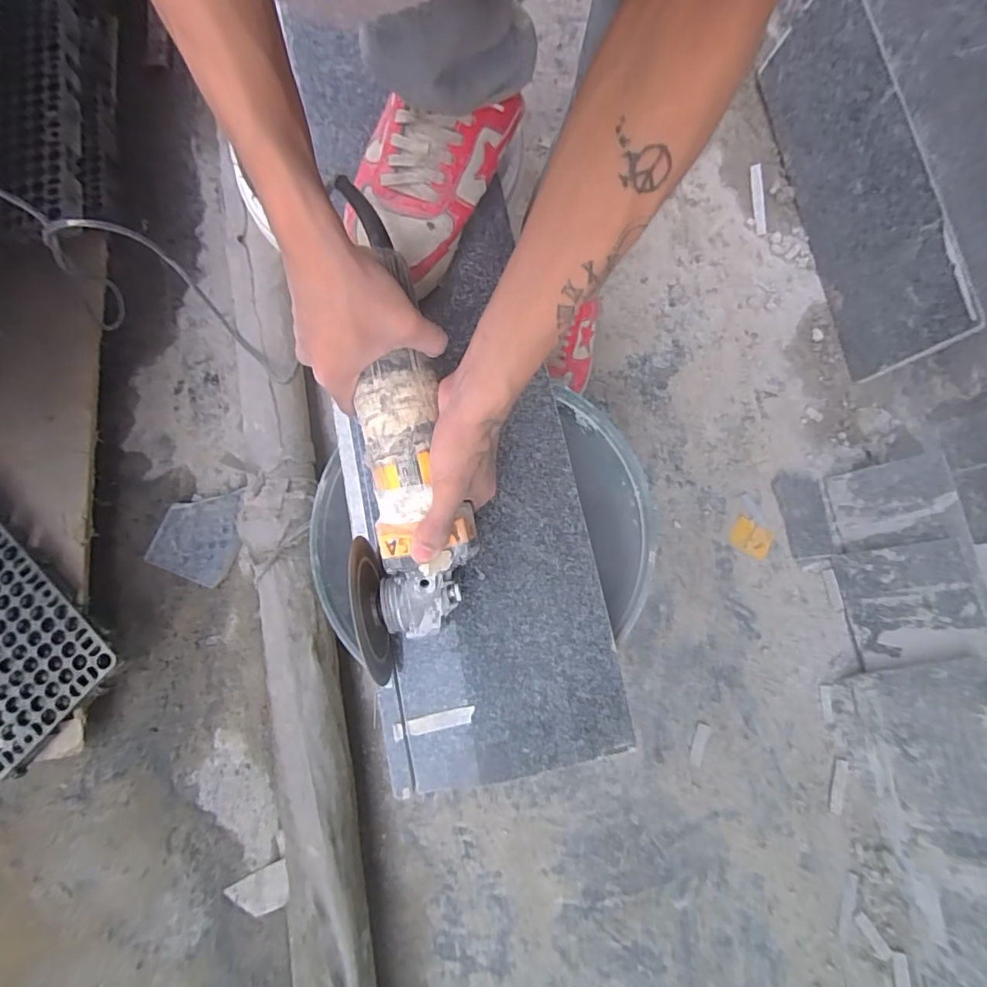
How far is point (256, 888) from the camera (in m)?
0.68
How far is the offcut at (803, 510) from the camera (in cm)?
76.9
